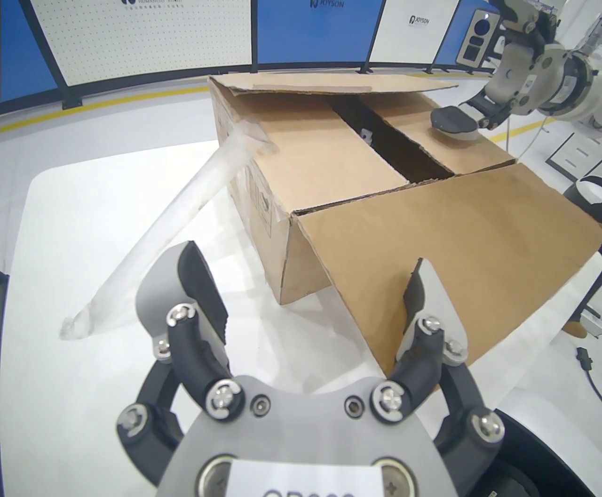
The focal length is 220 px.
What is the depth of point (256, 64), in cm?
198.7
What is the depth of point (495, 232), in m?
0.16
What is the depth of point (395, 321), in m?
0.12
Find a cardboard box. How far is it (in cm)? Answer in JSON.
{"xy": [344, 211], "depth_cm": 15.5}
